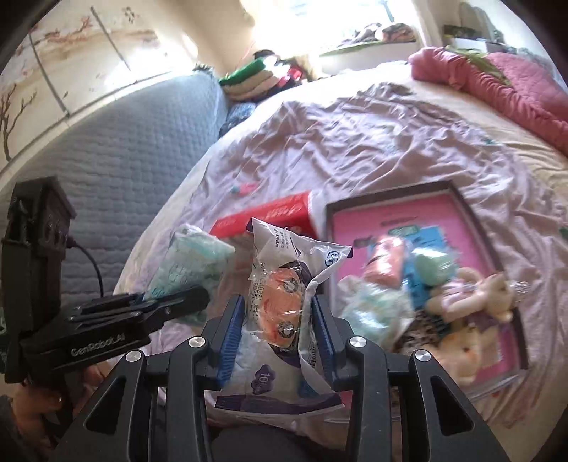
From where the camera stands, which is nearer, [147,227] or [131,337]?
[131,337]

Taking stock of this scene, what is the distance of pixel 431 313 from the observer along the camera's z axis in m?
0.181

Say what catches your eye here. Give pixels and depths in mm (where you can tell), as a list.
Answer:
- glossy clear-and-purple plastic packet (284, 312)
- dark-rimmed pink tray (461, 210): 244 mm
- cream plush toy (472, 295)

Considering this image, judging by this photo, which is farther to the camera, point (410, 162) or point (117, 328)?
point (410, 162)

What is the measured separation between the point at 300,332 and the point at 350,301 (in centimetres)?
14.2

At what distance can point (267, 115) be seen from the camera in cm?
109.7

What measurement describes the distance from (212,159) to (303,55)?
6.933 feet

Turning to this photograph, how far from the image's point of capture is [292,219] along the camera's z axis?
285 millimetres

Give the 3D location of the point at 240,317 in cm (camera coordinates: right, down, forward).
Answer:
(-1.9, 3.6, 10.3)

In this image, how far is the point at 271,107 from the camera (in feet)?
3.914

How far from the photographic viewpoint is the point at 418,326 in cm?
18.1

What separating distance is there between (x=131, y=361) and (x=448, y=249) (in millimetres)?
328

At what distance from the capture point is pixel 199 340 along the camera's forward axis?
7.6cm

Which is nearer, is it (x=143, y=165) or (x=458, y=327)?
(x=458, y=327)

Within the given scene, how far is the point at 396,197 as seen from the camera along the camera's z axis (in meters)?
0.308

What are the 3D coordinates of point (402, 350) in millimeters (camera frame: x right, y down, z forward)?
(116, 101, 165)

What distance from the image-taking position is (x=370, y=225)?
0.310 metres

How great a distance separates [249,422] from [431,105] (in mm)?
850
